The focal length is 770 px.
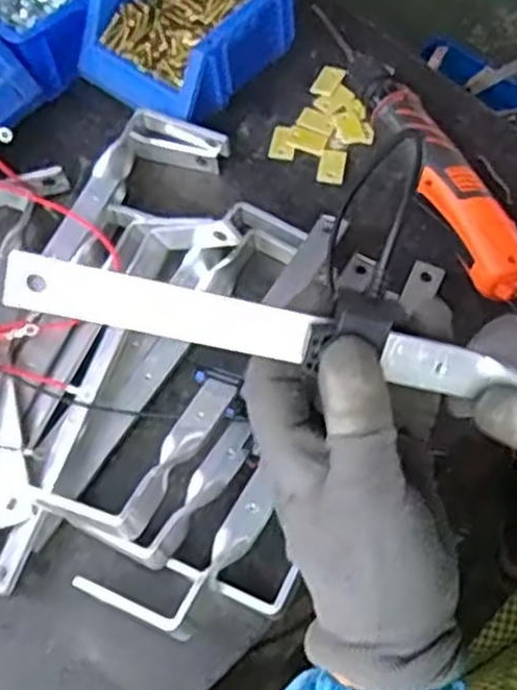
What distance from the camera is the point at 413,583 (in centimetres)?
28.0

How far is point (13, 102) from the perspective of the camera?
23.31 inches

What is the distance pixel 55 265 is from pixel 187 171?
313 mm

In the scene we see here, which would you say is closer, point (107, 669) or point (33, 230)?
point (107, 669)

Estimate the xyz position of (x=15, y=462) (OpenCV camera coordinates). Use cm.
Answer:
(-13.6, 6.7, 46.7)

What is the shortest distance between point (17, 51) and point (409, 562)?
482mm

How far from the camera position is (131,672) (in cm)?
42.8

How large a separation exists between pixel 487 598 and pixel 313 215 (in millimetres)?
791

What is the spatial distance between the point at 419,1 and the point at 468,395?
1756 mm

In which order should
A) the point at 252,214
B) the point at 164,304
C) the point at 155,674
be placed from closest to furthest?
the point at 164,304 < the point at 155,674 < the point at 252,214

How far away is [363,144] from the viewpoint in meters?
0.59

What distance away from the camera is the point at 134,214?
551 millimetres

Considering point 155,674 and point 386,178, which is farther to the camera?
point 386,178

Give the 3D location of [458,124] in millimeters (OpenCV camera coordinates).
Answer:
(157, -173, 587)

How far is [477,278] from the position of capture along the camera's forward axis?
19.57 inches

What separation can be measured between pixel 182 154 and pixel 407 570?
1.292 ft

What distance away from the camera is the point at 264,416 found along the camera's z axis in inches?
12.26

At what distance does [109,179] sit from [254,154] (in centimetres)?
11.2

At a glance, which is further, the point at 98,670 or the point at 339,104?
the point at 339,104

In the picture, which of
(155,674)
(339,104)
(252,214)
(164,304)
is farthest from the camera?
(339,104)

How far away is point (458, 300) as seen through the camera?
1.746ft

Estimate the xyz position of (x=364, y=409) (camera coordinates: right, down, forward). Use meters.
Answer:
(0.040, 0.024, 0.286)

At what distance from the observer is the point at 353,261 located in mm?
529
